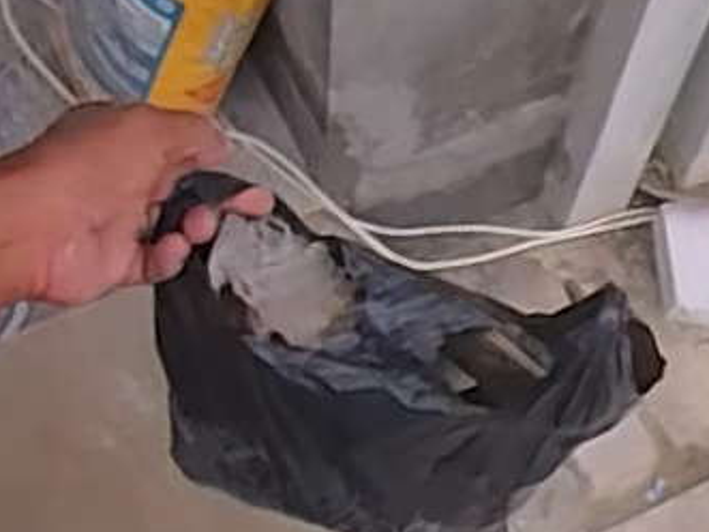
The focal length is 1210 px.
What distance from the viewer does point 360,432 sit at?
666mm

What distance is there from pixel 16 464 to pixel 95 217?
922mm

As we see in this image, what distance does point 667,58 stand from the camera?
56.19 inches

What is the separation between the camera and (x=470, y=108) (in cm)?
145.8

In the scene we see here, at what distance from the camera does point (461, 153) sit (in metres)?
1.535

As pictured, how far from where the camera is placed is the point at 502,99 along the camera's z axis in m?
1.478

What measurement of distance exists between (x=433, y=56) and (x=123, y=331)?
0.475m

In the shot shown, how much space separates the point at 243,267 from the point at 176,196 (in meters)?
0.091

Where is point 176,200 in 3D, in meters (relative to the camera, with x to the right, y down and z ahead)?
(-0.086, -0.032, 0.600)

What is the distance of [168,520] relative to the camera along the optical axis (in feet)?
4.532

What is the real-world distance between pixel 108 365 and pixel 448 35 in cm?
53.8

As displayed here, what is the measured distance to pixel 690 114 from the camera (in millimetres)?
1635

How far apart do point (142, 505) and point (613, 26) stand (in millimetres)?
784

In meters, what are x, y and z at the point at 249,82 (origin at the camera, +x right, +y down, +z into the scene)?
(-0.132, -0.233, 1.565)

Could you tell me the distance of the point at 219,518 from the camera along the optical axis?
4.555 ft

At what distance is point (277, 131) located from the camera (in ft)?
5.309

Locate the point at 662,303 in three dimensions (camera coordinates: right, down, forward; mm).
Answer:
(417, 51, 1616)

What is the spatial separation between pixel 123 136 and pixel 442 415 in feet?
0.750
